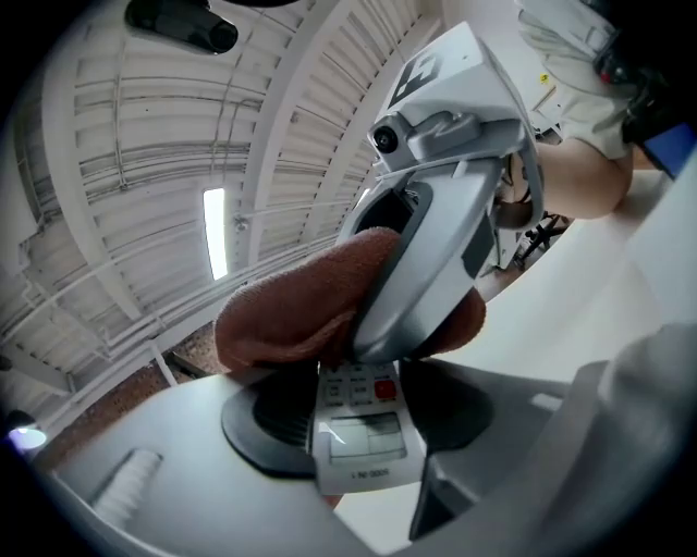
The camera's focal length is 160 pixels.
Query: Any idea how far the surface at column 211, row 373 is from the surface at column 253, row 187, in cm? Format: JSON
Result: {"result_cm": 247}
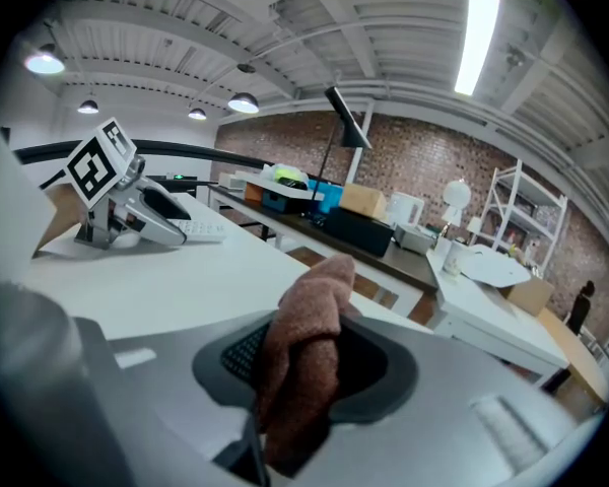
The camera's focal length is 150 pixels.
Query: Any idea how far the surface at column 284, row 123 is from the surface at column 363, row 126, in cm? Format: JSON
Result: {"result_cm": 190}
